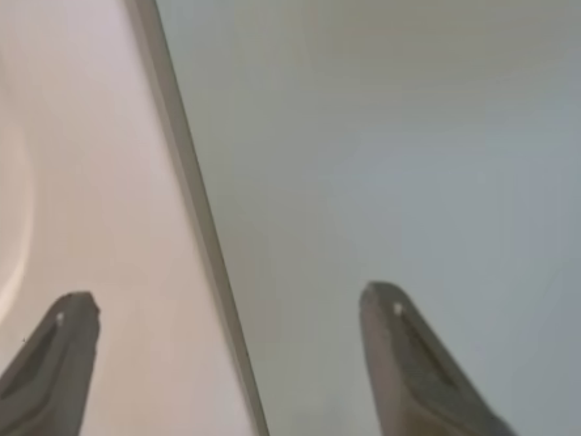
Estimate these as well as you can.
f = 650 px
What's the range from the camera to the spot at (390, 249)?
Around 32.6cm.
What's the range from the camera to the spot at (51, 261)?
Around 34.9cm.
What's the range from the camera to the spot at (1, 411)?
Around 7.5cm.
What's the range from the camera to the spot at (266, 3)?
Around 25.4cm.
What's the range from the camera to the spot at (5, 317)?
Around 38.1cm.
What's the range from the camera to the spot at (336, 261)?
Around 33.4cm.
